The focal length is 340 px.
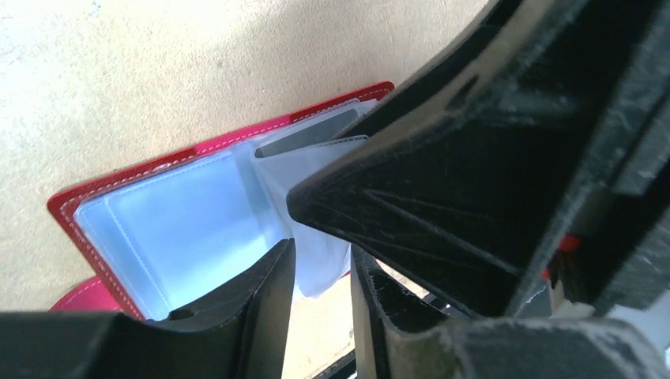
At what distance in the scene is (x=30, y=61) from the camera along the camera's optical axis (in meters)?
0.12

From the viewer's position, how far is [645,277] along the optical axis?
0.236 feet

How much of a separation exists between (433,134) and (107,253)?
0.471ft

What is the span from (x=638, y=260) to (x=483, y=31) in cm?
6.8

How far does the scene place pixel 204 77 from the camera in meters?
0.14

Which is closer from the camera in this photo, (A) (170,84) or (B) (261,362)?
(B) (261,362)

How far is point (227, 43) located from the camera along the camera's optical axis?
14.0 centimetres

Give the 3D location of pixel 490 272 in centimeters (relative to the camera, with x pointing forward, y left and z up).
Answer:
(9.7, -4.3, -2.3)

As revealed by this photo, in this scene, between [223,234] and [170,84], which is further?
[223,234]

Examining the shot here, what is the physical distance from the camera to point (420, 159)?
0.291ft

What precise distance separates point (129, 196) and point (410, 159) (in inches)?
4.58

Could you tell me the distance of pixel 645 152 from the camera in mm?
54

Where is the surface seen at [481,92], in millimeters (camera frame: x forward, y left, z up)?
(65, -27, 19)

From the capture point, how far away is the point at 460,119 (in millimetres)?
72

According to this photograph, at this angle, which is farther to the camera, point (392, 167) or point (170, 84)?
point (170, 84)

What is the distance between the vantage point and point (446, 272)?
0.10 meters

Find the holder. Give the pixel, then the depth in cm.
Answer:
(67, 207), 13.4 cm
